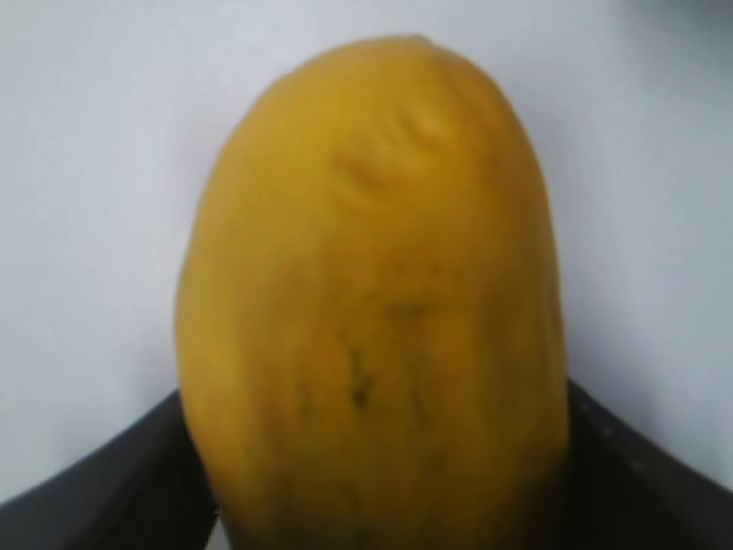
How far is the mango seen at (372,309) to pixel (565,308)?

about 7 centimeters

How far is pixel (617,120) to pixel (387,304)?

about 8 centimeters

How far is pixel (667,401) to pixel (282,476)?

about 10 centimeters

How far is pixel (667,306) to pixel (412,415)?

about 8 centimeters

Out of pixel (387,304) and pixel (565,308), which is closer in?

pixel (387,304)

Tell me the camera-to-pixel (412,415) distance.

about 7 centimeters

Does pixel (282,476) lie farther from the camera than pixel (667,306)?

no

